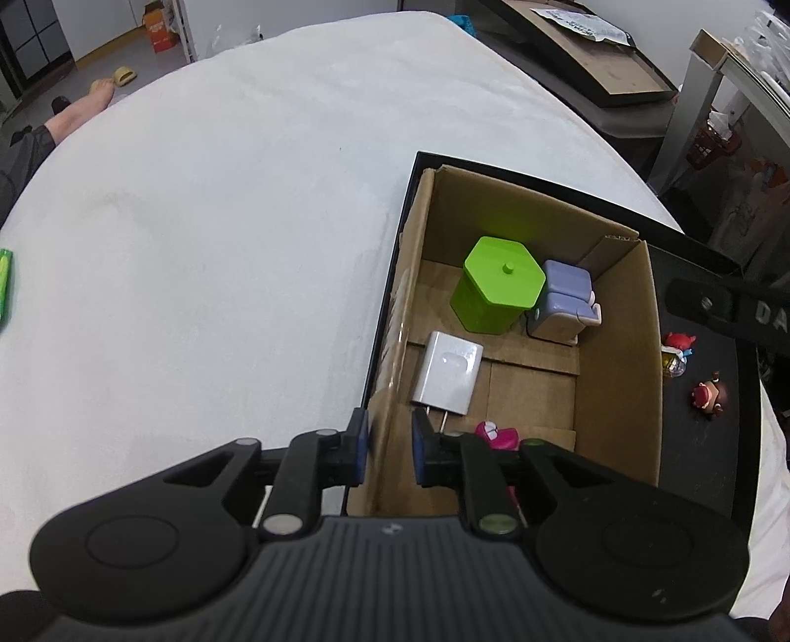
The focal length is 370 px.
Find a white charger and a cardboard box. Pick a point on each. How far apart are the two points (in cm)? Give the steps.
White charger: at (447, 373), depth: about 21.8 cm
Cardboard box: at (647, 356), depth: about 17.3 cm
Gap across the image: about 11.4 cm
Depth gap = 21.8 - 17.3 = 4.5 cm
Total distance = sqrt(gap across the image^2 + depth gap^2) = sqrt(11.4^2 + 4.5^2) = 12.3 cm
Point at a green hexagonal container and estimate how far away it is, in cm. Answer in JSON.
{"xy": [499, 284], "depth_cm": 21.2}
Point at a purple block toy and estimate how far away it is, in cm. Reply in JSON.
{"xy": [566, 301], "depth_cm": 22.0}
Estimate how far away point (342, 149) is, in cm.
32.5
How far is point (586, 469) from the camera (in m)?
0.076
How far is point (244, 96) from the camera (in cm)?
35.9
